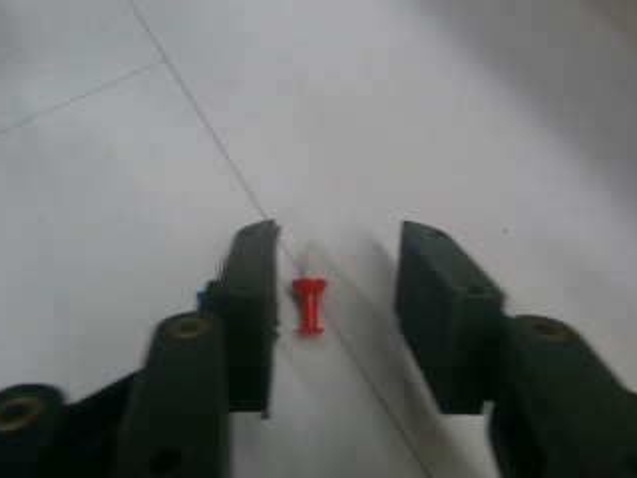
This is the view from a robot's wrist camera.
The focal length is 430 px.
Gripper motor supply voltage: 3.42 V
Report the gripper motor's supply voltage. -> 3.42 V
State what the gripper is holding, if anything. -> The gripper isn't holding anything; its jaws are open.
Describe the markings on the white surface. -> Thin, dark straight lines
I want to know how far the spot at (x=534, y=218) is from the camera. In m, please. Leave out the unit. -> 0.124
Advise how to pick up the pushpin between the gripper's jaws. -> Grip it gently by its plastic handle and keep clear of the sharp metal point.
